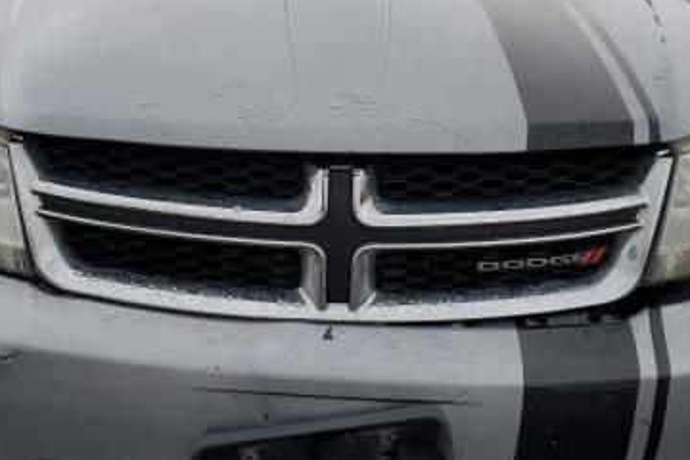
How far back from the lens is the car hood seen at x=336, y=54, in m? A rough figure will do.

2.4 metres, roughly.

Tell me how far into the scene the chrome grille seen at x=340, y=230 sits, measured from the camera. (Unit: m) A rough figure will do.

That's 2.3 metres.

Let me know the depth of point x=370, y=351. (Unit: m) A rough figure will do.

Depth: 2.2 metres.

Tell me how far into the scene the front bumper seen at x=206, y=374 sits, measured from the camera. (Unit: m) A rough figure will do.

It's roughly 2.2 metres from the lens.

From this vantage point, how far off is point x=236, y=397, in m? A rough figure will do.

Roughly 2.2 metres.

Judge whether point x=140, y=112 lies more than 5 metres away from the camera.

No.

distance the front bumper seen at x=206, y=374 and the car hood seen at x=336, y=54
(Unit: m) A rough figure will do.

They're about 0.6 metres apart.

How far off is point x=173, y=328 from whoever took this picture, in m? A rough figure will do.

About 2.2 metres from the camera.

